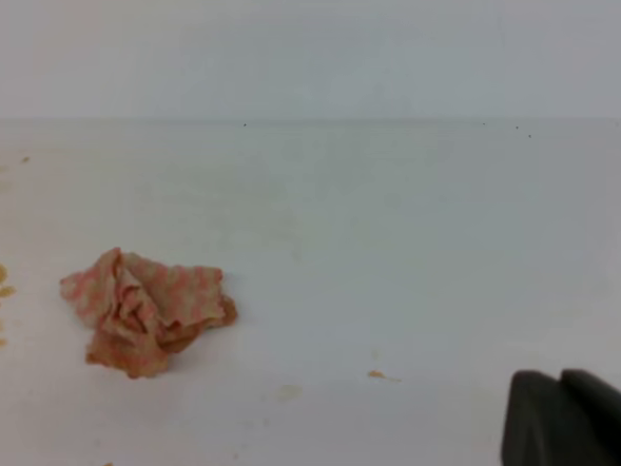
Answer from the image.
Guess how far the spot at (x=462, y=5) is from the lens.
[1] 12 cm
[2] 46 cm
[3] 23 cm
Answer: 2
What's the depth to the spot at (x=439, y=79)?
[1] 24 cm
[2] 48 cm
Answer: 2
Can you tell how much farther the camera is from the spot at (x=196, y=259) than from the spot at (x=340, y=440)?
[1] 10 cm
[2] 19 cm
Answer: 1
What's farther from the viewpoint: the spot at (x=401, y=105) or the spot at (x=337, y=360)?
[1] the spot at (x=337, y=360)
[2] the spot at (x=401, y=105)
Answer: 2
What is the depth value of the spot at (x=516, y=45)?
[1] 47 cm
[2] 24 cm
Answer: 1
